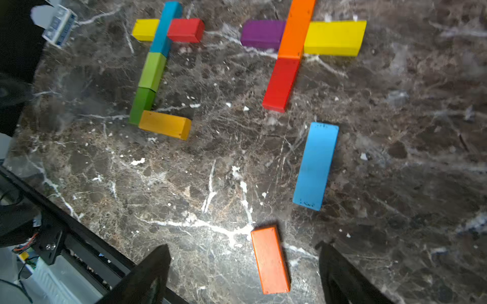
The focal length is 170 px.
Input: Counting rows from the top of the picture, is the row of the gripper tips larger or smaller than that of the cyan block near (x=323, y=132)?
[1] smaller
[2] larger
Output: 2
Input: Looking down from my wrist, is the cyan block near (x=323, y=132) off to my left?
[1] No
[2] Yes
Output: 1
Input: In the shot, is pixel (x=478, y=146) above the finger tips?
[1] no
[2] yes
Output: 2
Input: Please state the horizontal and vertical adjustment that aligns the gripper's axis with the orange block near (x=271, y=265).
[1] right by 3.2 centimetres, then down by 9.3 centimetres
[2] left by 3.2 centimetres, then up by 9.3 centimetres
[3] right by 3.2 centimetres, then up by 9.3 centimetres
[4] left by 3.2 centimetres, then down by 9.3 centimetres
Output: 1
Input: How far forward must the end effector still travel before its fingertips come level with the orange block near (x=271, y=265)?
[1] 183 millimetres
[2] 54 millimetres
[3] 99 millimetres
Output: 2
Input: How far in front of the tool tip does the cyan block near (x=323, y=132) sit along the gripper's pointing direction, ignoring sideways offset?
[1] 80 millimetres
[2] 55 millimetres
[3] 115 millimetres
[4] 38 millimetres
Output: 3
